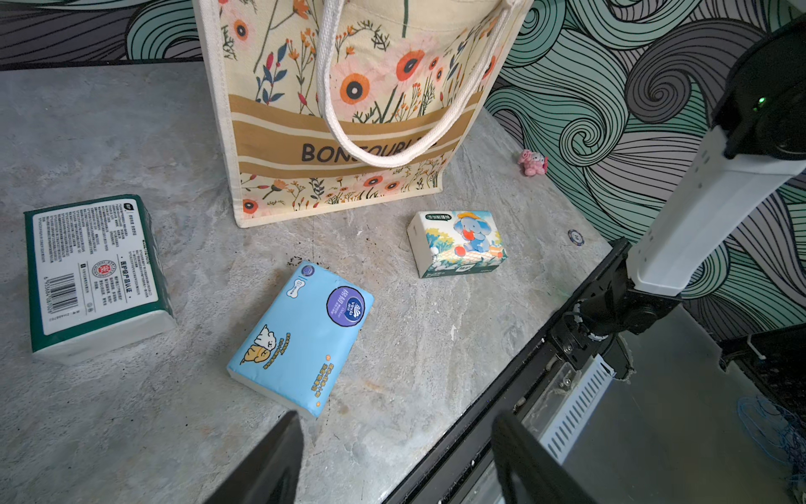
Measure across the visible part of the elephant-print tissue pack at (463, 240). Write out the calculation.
Real size ≈ 14.7 cm
Edges: (411, 246), (500, 236)
Apparent size = √((500 − 411)² + (246 − 236)²) = 90 px
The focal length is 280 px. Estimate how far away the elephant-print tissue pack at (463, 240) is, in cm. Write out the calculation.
Depth = focal length × real size ÷ apparent size = 280 × 14.7 ÷ 90 = 45.7 cm
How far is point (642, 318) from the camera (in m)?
0.404
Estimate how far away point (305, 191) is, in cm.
39.6
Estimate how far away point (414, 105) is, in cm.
32.8
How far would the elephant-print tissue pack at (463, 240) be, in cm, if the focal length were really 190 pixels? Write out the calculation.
Depth = focal length × real size ÷ apparent size = 190 × 14.7 ÷ 90 = 31.0 cm
